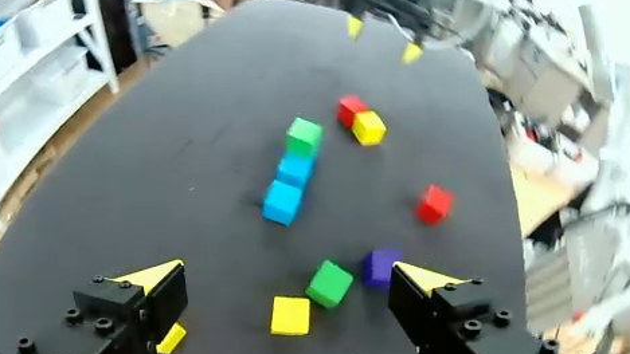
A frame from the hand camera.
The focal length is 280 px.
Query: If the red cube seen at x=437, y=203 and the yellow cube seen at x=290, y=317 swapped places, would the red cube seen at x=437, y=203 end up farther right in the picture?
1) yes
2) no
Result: 2
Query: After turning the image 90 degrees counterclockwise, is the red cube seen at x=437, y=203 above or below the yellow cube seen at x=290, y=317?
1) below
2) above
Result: 2
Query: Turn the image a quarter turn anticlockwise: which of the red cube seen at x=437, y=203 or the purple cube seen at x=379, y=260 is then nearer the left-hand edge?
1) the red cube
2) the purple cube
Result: 1
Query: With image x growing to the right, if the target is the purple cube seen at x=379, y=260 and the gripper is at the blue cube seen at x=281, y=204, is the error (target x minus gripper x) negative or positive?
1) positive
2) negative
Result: 1
